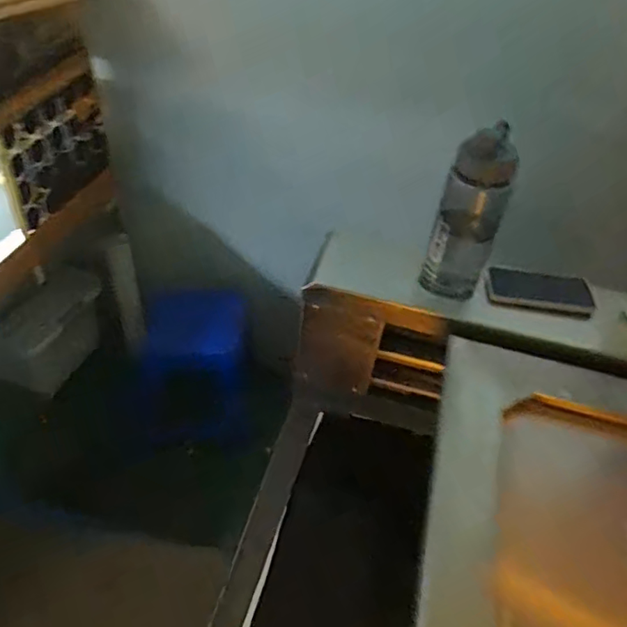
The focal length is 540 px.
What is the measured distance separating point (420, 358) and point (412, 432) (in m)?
0.16

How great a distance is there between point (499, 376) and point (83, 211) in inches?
46.60

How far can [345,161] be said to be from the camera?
173.3 centimetres

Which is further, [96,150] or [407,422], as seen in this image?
[96,150]

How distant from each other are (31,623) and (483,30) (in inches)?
72.92

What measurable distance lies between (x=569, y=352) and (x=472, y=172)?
307mm

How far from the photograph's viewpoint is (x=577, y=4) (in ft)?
4.61

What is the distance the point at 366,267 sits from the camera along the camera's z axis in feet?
3.34

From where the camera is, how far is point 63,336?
5.600 ft

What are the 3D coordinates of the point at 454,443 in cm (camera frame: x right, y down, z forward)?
(18.4, 16.9, 70.7)

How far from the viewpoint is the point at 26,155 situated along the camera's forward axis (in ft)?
4.32

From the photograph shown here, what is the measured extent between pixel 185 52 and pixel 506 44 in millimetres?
862

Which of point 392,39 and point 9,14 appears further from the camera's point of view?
point 392,39

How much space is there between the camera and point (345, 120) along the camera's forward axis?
5.394 feet

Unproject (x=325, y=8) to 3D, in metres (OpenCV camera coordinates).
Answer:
(0.030, -0.747, 1.329)

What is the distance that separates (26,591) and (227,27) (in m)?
1.49

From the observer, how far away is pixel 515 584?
639mm

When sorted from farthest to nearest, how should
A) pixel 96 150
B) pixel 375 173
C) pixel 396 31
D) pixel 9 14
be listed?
pixel 375 173 → pixel 96 150 → pixel 396 31 → pixel 9 14

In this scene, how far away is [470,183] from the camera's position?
2.397 ft

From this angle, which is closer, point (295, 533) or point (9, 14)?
point (295, 533)

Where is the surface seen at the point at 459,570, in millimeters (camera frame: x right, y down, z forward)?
(179, 315, 665)

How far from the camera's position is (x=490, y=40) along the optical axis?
146.7cm

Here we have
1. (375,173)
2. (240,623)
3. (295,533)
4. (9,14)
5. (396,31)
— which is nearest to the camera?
(240,623)
